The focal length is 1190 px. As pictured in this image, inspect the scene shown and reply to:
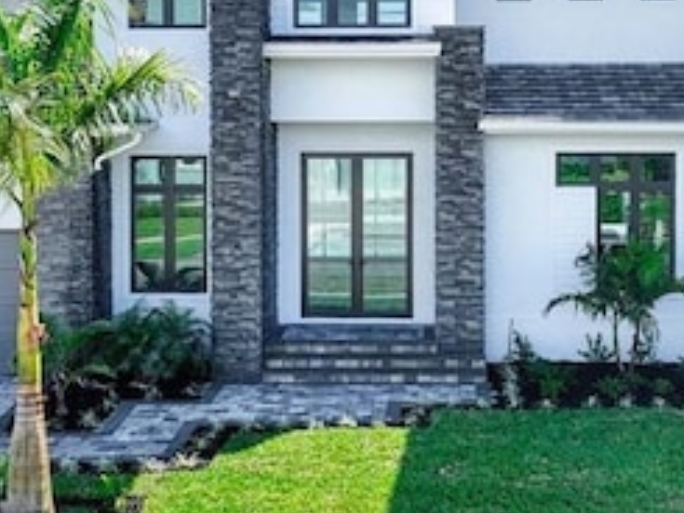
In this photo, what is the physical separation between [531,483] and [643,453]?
1540 millimetres

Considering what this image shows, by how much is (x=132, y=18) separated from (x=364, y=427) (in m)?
6.61

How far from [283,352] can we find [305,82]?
140 inches

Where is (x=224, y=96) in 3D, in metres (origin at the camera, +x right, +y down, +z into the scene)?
(-1.47, -2.04, 15.15)

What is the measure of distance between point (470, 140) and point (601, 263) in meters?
2.30

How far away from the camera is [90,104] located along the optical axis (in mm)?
9654

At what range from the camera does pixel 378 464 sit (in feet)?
37.0

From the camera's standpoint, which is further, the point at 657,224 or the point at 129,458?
the point at 657,224

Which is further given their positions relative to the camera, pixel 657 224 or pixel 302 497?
pixel 657 224

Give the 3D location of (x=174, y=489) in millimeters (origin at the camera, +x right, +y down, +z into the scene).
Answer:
(-1466, 2062, 10684)

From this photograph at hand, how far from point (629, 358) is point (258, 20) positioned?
255 inches

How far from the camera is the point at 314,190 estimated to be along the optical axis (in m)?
16.4

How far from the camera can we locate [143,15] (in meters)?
15.9

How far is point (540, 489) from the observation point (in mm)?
10310

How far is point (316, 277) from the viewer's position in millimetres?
16480

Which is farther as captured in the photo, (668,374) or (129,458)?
(668,374)

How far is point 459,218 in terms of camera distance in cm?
1522

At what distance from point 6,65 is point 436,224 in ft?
23.4

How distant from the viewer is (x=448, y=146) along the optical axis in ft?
49.8

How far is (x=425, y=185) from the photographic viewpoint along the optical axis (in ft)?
53.1

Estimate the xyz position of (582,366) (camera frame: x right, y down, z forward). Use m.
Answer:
(3.13, 1.44, 15.26)
